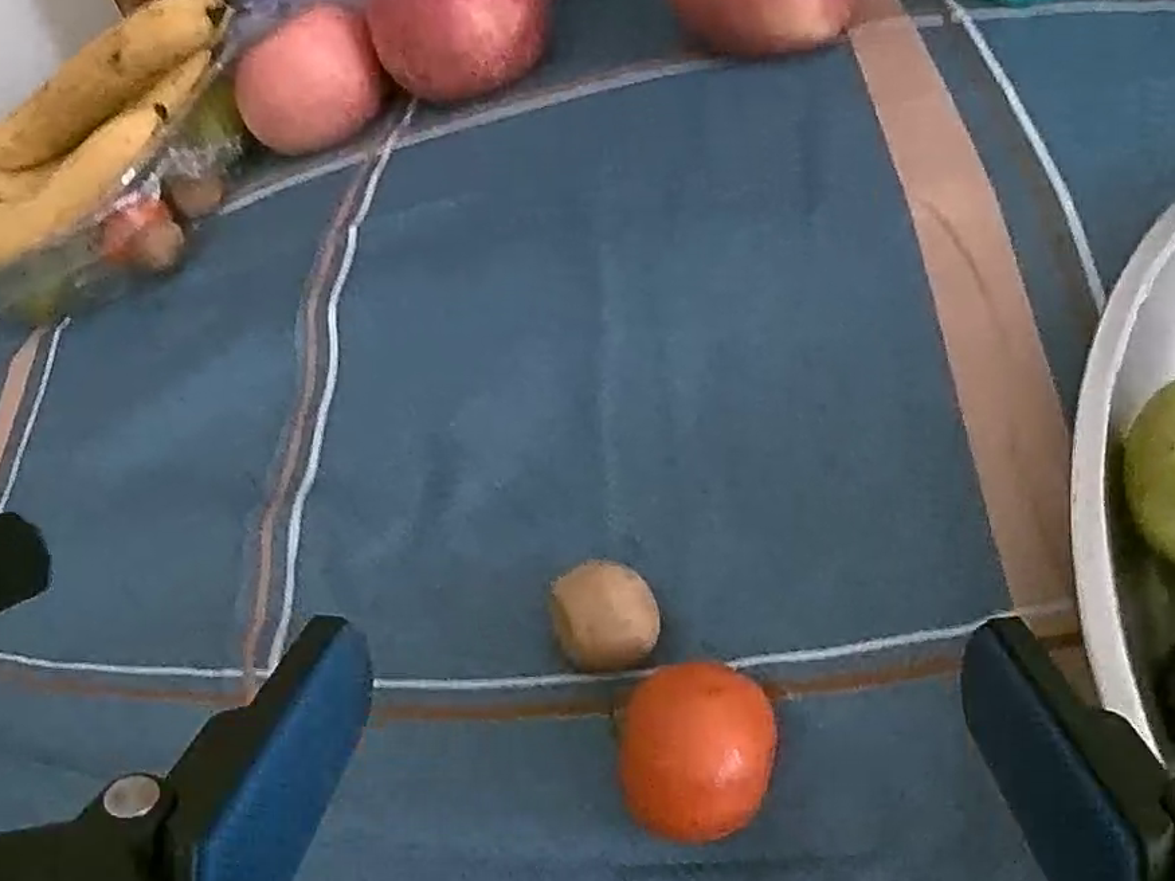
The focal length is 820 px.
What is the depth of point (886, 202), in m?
0.232
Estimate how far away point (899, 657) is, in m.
0.169
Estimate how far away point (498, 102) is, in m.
0.322
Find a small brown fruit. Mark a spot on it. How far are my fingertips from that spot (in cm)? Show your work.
Where the fingertips would meet: at (668, 628), depth ≈ 12.9 cm
Small brown fruit: at (600, 605), depth ≈ 17.7 cm
Forward = object depth - fingertip depth = 17.7 - 12.9 = 4.8 cm
Right of the fingertips ≈ -1.4 cm
Down from the fingertips ≈ 0.8 cm
Total distance = √(forward² + right² + down²) = √(4.8² + (-1.4)² + 0.8²) = 5.1 cm
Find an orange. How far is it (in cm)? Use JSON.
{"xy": [698, 725], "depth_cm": 15.0}
